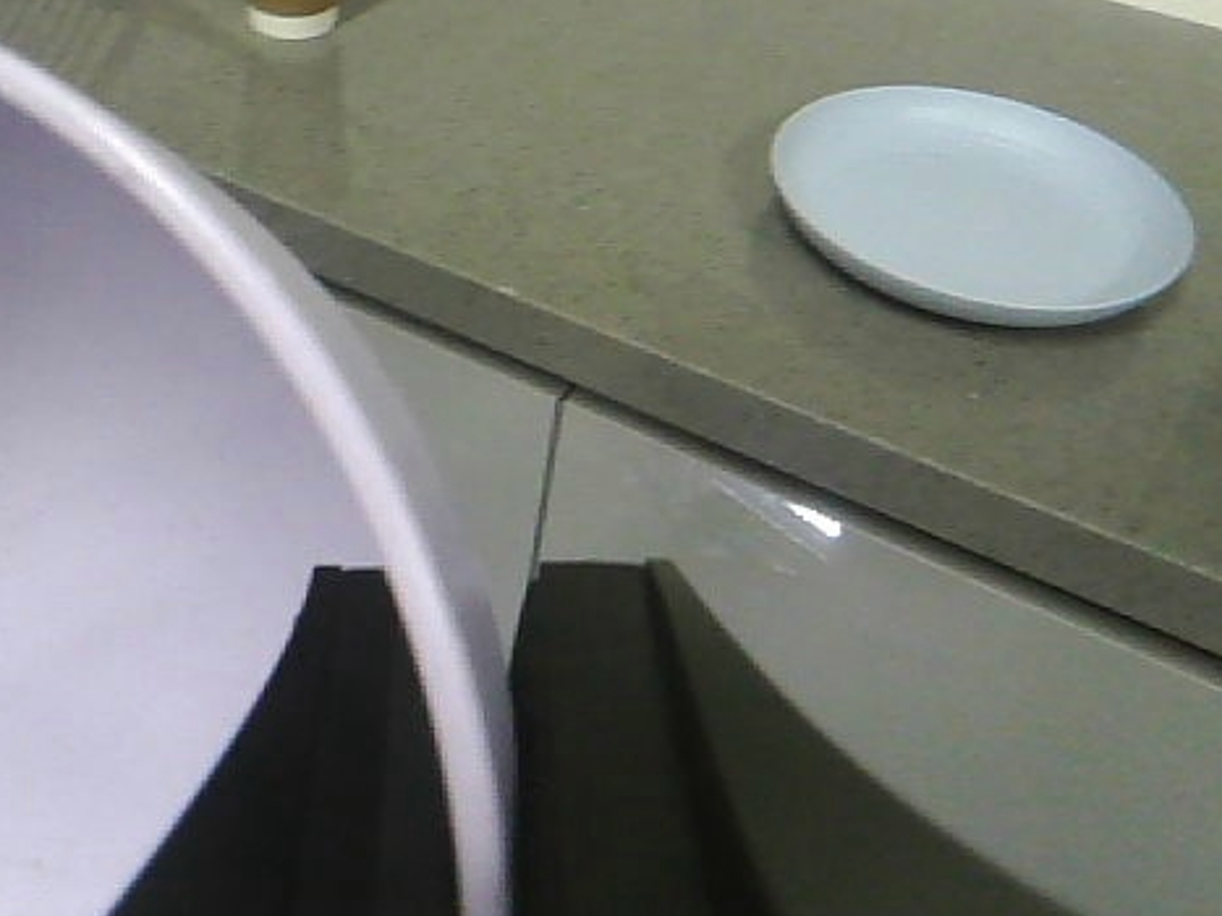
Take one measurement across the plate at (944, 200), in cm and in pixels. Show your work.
Real size ≈ 22.4 cm
Edges: (773, 166), (1192, 250)
Apparent size = √((1192 - 773)² + (250 - 166)²) = 427 px
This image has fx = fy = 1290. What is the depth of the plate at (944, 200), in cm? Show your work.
Depth = focal length · real size / apparent size = 1290 · 22.4 / 427 = 67.7 cm
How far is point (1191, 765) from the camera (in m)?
0.617
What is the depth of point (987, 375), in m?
0.647
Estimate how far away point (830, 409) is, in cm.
61.9
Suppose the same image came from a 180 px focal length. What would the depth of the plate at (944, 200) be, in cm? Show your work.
Depth = focal length · real size / apparent size = 180 · 22.4 / 427 = 9.4 cm
